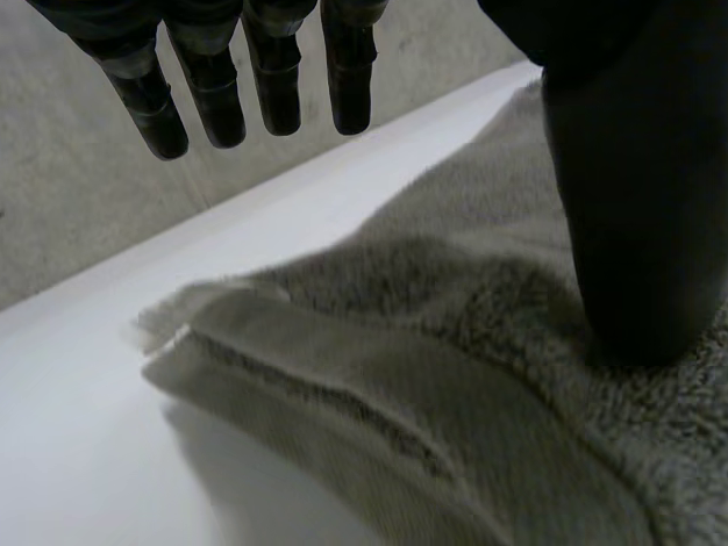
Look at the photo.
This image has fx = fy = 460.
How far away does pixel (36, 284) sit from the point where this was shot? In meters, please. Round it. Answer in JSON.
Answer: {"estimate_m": 0.55}
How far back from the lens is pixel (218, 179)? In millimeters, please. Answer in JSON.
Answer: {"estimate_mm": 646}
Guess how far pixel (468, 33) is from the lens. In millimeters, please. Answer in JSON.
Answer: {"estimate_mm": 823}
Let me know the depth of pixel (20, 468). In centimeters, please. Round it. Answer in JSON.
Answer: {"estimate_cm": 21}
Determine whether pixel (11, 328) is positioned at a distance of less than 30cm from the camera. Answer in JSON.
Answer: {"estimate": false}
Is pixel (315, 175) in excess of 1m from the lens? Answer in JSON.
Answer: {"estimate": false}
